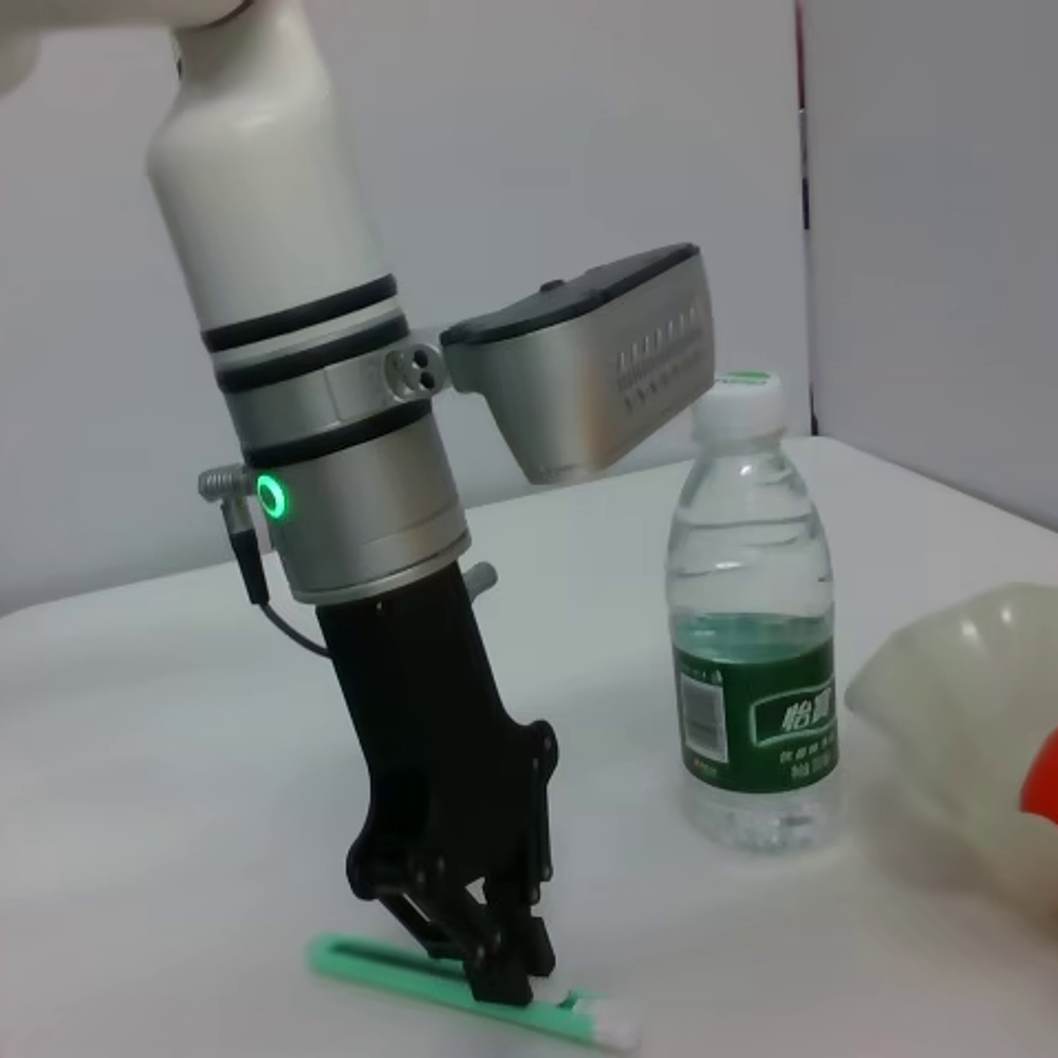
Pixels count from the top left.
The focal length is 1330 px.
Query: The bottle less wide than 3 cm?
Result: No
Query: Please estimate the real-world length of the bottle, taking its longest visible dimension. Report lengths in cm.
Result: 18 cm
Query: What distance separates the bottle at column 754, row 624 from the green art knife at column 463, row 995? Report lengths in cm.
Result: 16 cm
